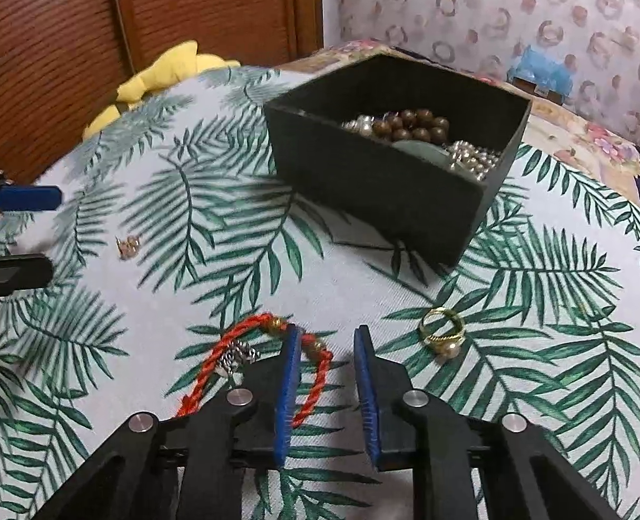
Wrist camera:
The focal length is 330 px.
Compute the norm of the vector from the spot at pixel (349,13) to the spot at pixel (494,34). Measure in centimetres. 99.1
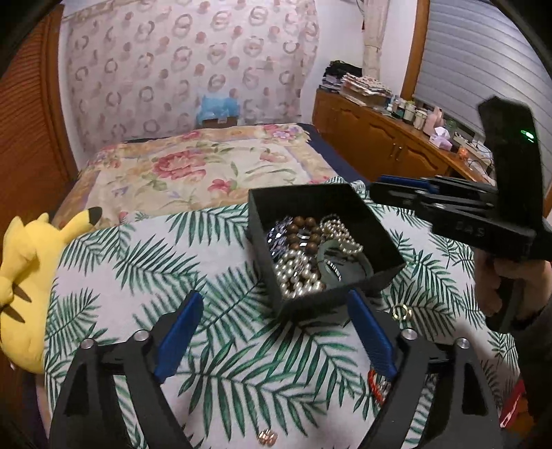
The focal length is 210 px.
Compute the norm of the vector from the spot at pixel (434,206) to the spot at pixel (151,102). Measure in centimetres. 202.9
